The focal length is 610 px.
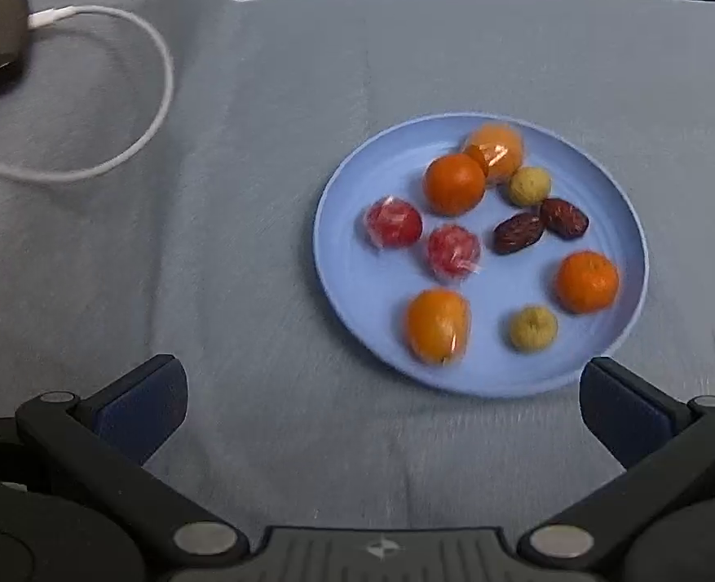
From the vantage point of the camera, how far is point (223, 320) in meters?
0.342

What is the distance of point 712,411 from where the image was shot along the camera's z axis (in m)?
0.089

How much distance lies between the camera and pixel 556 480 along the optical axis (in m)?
0.290

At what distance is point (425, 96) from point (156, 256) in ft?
0.753

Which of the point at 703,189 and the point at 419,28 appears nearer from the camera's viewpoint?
the point at 703,189

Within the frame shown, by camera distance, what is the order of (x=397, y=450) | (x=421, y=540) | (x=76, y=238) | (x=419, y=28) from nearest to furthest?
(x=421, y=540) < (x=76, y=238) < (x=397, y=450) < (x=419, y=28)

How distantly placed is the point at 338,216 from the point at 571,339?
0.153m

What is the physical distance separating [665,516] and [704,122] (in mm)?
448

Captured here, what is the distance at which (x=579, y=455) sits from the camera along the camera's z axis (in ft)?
0.966

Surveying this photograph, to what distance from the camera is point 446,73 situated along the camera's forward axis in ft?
1.464

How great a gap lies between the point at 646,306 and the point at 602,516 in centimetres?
30.5

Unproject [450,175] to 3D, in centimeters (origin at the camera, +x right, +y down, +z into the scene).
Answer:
(5.5, -6.8, 35.2)

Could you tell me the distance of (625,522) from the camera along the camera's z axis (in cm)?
6.5

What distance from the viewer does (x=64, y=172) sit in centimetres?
22.7

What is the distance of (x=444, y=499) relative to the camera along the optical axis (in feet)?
0.954

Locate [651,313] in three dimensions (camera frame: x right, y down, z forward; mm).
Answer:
(175, 17, 333)

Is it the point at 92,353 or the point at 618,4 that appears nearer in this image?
the point at 92,353
